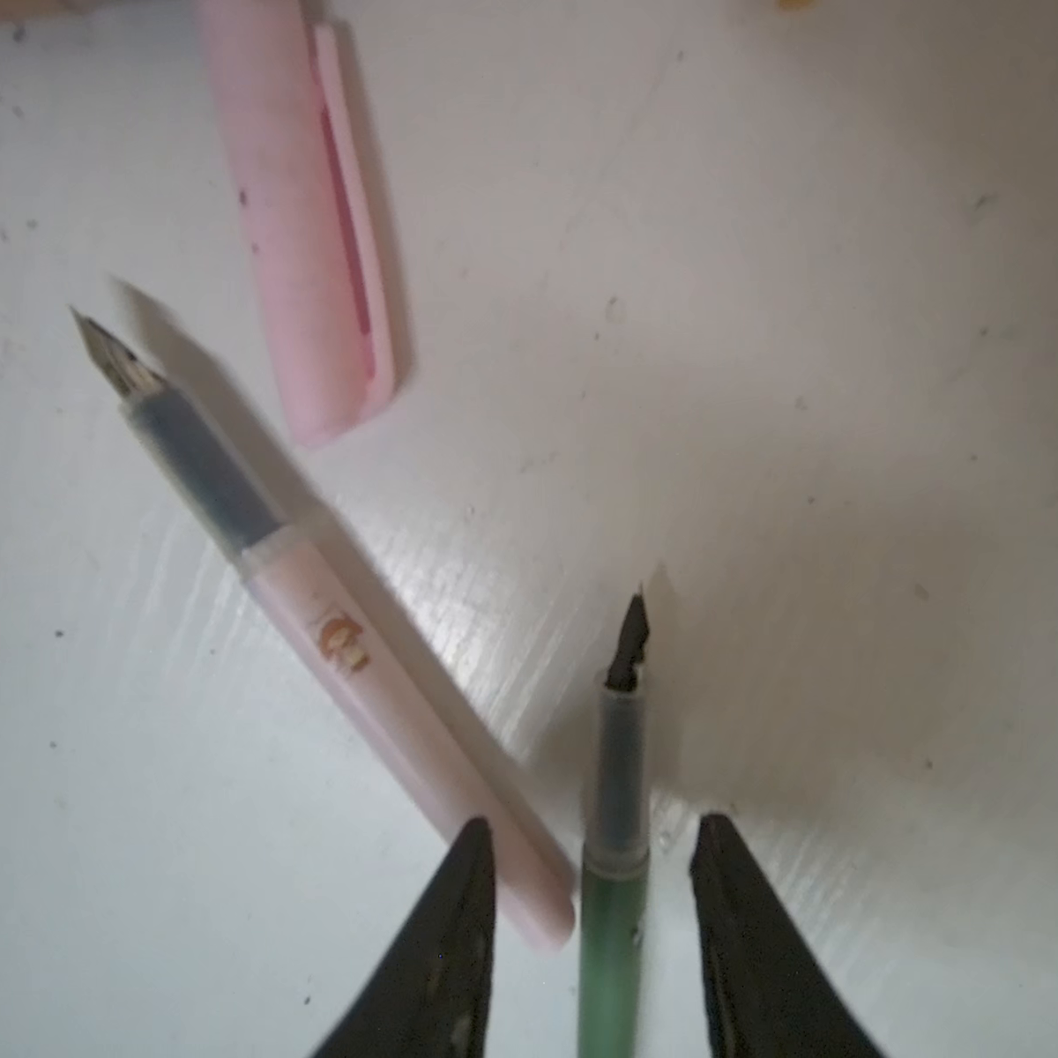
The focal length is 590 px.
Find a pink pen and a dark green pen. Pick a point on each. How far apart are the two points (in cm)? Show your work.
Pink pen: at (272, 548), depth ≈ 9.5 cm
Dark green pen: at (614, 850), depth ≈ 10.1 cm
Difference in the image plane ≈ 7.3 cm
Depth difference = 10.1 − 9.5 = 0.6 cm
Straight-line distance = √(difference in the image plane² + depth difference²) = √(7.3² + 0.6²) = 7.3 cm
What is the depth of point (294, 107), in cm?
8.3
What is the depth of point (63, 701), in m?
0.108
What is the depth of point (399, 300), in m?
0.091
